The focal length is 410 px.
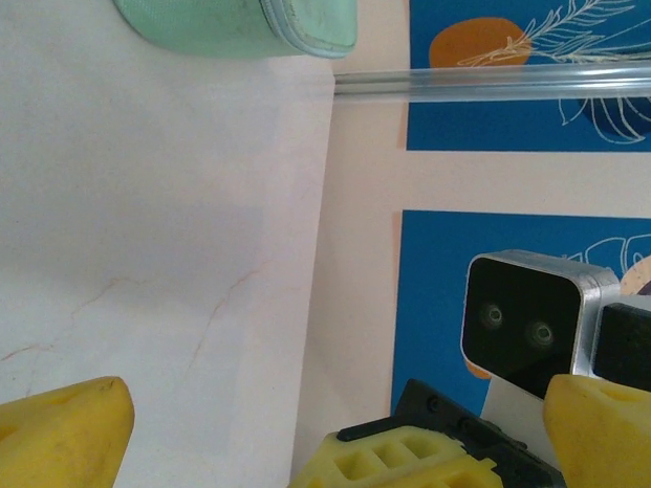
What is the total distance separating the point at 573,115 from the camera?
0.70 m

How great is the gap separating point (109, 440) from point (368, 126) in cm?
70.6

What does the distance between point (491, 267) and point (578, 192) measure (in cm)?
64.7

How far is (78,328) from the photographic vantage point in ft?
0.63

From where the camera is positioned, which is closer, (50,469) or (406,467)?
(50,469)

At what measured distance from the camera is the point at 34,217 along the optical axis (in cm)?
16.7

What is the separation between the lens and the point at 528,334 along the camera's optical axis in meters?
0.13

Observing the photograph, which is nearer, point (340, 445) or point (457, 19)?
point (340, 445)

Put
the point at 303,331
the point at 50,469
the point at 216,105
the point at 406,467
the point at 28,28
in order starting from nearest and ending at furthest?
the point at 50,469 < the point at 406,467 < the point at 28,28 < the point at 216,105 < the point at 303,331

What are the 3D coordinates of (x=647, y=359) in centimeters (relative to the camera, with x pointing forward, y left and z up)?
(11.1, -8.9, -3.2)

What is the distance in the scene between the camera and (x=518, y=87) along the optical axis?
28.15 inches

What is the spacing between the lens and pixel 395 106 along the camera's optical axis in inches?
29.13

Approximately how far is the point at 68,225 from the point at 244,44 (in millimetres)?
131

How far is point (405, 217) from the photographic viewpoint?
0.68m

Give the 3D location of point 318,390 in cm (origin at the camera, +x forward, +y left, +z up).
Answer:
(62.4, 1.1, -22.2)

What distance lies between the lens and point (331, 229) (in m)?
0.69

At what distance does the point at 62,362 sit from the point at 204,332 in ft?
0.42

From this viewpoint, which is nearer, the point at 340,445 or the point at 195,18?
the point at 340,445

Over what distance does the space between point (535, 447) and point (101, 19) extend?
0.26 meters

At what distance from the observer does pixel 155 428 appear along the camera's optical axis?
25.4 centimetres

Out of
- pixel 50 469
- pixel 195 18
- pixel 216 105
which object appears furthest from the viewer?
pixel 216 105

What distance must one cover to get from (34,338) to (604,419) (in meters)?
0.20

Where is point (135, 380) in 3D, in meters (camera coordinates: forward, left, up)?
(0.233, 0.108, -0.078)
